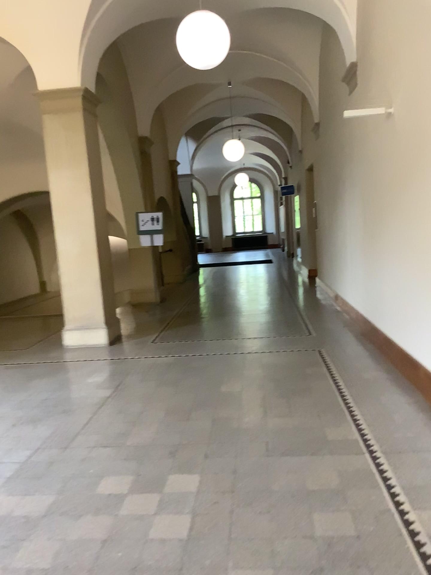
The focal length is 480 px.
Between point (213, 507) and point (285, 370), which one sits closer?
point (213, 507)

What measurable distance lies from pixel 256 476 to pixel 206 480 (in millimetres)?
296

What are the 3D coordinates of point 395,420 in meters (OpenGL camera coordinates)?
(1.32, -1.02, -3.50)

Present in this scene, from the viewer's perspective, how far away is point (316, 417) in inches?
144

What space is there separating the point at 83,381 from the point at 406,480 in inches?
123

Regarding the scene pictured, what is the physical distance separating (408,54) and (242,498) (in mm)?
3384

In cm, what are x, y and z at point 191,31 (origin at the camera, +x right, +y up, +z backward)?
(-21, 218, -418)

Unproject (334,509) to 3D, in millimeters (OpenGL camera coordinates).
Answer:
(620, -1181, -2469)

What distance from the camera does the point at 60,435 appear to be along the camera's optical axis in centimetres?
353

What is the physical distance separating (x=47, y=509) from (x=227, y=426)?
1.40 metres

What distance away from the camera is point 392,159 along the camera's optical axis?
4.16 meters

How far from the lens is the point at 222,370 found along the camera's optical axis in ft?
16.1

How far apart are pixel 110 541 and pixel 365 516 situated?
49.9 inches

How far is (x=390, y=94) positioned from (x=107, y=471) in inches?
143

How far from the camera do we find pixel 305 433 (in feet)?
11.2

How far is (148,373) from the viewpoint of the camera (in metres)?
4.94

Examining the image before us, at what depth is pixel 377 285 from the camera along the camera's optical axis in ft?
15.7

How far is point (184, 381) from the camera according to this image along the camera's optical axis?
15.2ft

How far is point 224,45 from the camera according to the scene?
169 inches
